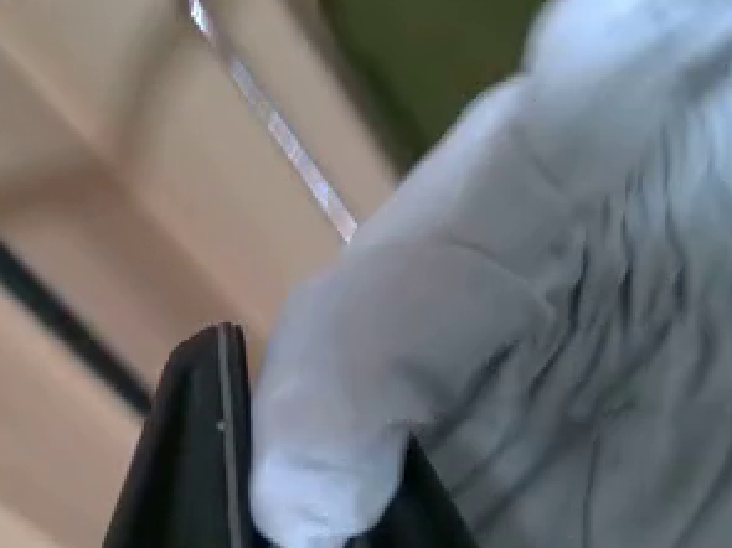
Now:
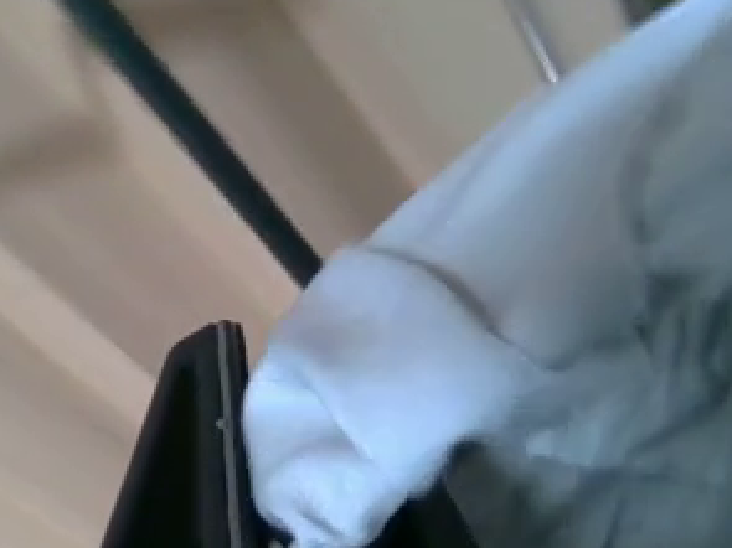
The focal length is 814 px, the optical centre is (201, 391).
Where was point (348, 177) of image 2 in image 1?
[191, 320]
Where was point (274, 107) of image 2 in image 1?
[117, 265]
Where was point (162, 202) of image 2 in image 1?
[22, 355]
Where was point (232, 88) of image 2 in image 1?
[77, 251]
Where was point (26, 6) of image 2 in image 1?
out of view
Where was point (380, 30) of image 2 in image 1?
[202, 198]
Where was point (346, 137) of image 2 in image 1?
[184, 286]
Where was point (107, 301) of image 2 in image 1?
out of view
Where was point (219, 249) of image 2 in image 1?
[80, 393]
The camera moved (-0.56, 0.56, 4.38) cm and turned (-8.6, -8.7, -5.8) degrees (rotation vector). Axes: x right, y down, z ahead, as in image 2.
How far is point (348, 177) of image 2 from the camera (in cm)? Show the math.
Same point in image 1: (191, 320)
Lens distortion: small
Without the rotation = (191, 320) rotated by (8.6, 8.7, 5.8) degrees = (331, 199)
Disparity in y = 199 - 177 = 22 px
Pixels from centre = 199 - 391 = -192 px
Depth = (focal length · move down - pixels from centre · move ahead) / disparity = (814 · 0.56 - (-192) · 4.38) / 22 = (455.84 - (-840.96)) / 22 = 1296.8 / 22 = 58.9 cm
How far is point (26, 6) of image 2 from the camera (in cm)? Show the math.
Same point in image 1: out of view, so can't triangulate
Depth ≈ 49.0 cm
